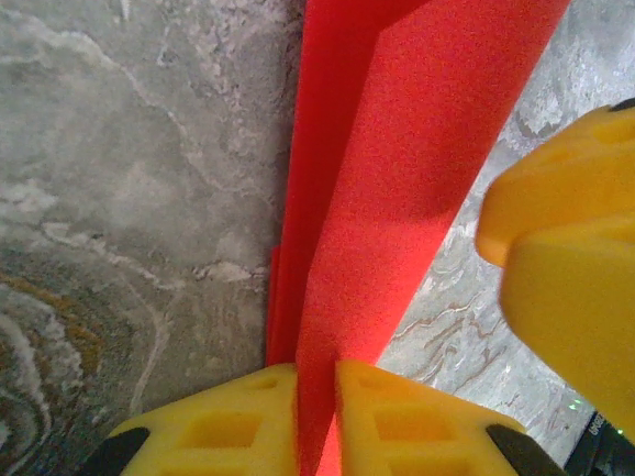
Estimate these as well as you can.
1. Sideways distance, fingertips to the paper seen at (412, 121)?
right: 1.6 cm
2. Along the gripper's pointing direction, how far is the fingertip plane from the paper seen at (412, 121)?
0.6 cm
3. In the gripper's frame, where vertically is the paper seen at (412, 121) compared with the gripper's line of pointing?
up: 5.5 cm
